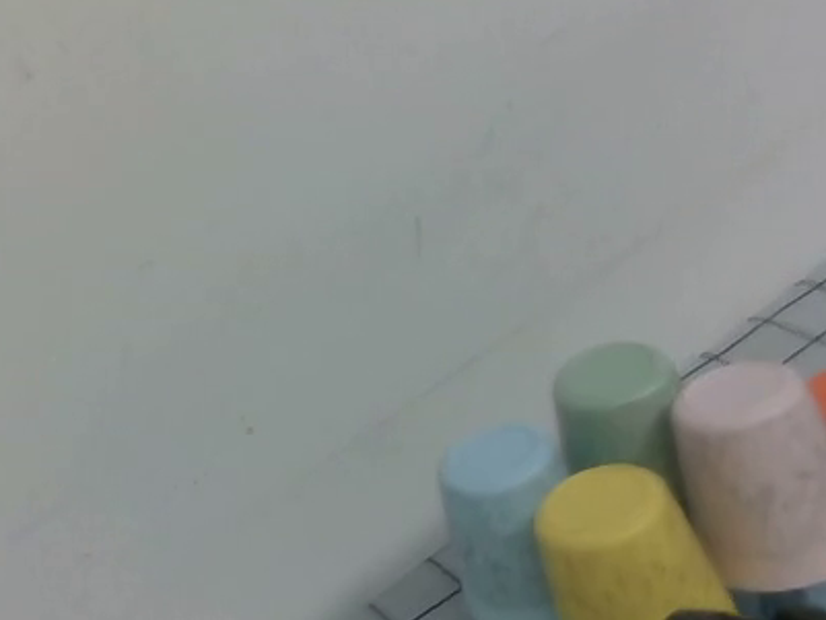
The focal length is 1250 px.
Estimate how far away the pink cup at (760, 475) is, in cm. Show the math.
True size: about 10.8 cm
Edges: (715, 372), (808, 585)
Size in the image = sqrt((808 - 715)^2 + (585 - 372)^2) = 232 px
Distance from the camera = focal length * true size / size in the image = 1250 * 10.8 / 232 = 58.2 cm
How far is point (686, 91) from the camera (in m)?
0.822
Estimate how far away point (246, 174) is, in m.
0.681
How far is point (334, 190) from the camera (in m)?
0.712
